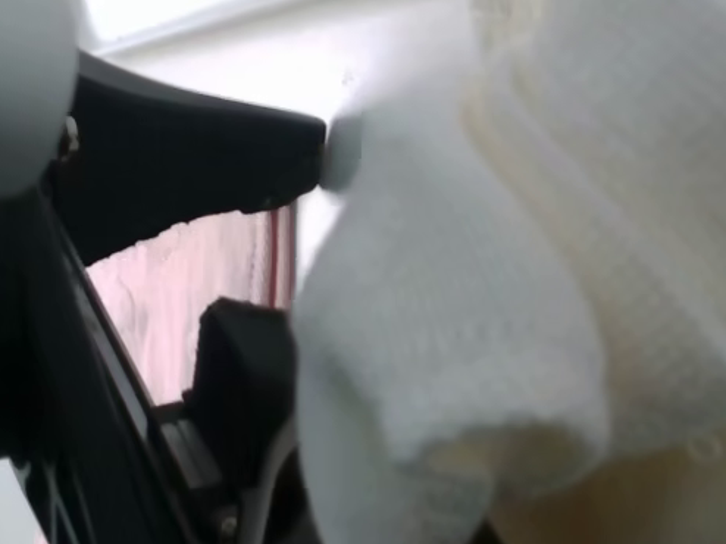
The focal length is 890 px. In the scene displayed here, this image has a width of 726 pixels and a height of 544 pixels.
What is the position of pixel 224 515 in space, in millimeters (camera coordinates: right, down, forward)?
(-18, 32, 117)

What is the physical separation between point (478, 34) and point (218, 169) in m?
0.058

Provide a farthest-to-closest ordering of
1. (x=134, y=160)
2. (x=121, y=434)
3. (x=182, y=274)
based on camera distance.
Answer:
(x=182, y=274)
(x=134, y=160)
(x=121, y=434)

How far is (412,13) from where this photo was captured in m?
0.191

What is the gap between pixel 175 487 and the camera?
11.2 centimetres

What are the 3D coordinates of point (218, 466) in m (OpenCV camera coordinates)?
(-0.020, 0.027, 0.125)

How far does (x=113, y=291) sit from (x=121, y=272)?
0.039ft

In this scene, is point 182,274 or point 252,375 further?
point 182,274

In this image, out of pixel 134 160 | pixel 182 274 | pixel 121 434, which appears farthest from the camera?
pixel 182 274

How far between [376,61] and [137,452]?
116 millimetres

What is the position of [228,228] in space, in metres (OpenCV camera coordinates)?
(-0.038, -0.012, 0.256)

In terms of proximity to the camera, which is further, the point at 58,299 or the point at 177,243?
the point at 177,243

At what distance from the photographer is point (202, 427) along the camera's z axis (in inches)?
5.16

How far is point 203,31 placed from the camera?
0.868 ft

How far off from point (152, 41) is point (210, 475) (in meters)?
0.205

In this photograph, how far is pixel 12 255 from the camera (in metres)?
0.128

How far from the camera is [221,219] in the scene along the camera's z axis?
0.852ft

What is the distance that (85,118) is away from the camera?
15.6 cm

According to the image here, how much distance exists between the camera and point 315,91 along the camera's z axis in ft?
0.731

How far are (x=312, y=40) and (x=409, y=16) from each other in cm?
3.6

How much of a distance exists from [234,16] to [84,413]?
0.158m

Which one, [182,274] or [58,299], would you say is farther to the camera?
[182,274]

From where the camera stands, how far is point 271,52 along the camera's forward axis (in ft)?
0.775
